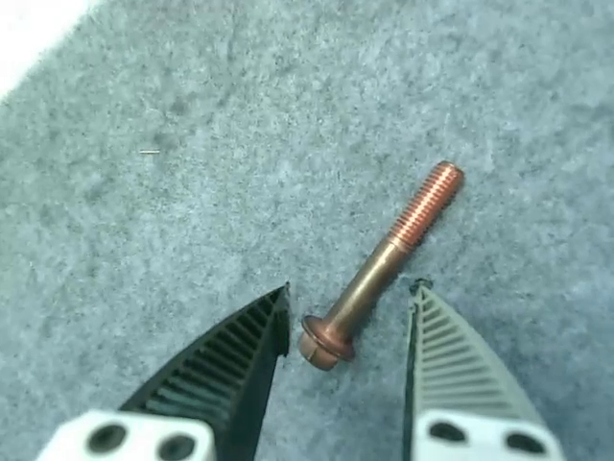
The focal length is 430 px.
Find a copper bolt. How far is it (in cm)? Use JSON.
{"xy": [378, 264], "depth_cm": 13.6}
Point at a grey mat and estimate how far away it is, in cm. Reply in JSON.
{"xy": [192, 145], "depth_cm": 15.3}
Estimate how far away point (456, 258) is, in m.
0.140
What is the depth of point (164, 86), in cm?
15.2
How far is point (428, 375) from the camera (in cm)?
8.5
